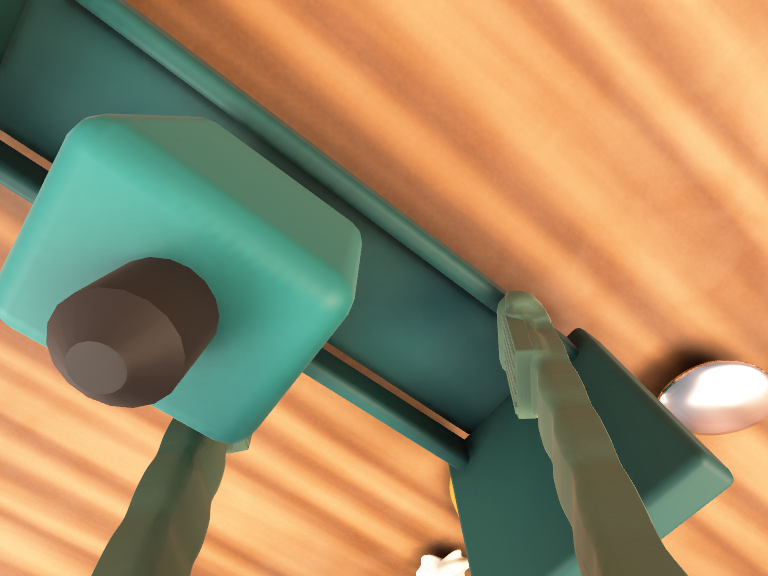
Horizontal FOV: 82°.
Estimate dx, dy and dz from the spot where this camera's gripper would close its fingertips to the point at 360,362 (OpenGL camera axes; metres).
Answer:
(-0.008, -0.010, -0.026)

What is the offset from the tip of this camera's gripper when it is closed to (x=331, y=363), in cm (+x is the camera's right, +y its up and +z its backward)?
(-2.0, -0.8, -1.3)

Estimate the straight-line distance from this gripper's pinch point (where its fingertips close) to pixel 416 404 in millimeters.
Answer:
68

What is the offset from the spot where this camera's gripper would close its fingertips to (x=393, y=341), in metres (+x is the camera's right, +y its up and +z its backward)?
(0.007, 0.000, -0.021)

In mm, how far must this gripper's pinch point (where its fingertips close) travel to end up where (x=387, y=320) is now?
20

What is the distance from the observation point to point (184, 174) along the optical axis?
3.53 inches

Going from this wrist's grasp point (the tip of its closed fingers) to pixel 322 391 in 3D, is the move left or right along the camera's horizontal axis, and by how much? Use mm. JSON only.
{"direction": "left", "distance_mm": 29}

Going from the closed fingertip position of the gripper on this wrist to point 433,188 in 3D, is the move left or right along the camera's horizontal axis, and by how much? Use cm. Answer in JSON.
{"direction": "right", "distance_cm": 2.4}

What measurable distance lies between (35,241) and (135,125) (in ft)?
0.102

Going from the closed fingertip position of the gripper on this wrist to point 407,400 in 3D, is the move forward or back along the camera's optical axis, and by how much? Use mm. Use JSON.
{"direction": "forward", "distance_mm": 53}

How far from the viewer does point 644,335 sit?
216mm

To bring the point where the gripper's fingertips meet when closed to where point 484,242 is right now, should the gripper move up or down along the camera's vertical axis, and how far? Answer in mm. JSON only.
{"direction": "up", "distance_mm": 44}

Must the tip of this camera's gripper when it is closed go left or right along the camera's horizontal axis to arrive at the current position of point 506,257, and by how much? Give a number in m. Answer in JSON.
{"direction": "right", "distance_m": 0.058}

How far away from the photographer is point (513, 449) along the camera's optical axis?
0.180 meters

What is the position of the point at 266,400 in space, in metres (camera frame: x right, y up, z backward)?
(-0.028, -0.027, -0.105)

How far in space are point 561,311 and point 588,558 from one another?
0.143 meters

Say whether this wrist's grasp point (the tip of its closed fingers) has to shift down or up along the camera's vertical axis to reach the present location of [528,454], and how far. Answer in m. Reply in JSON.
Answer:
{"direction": "down", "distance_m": 0.041}

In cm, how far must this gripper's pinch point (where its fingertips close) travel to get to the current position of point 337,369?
2.4

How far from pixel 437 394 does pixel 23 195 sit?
0.586ft

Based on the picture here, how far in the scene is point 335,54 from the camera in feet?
0.566
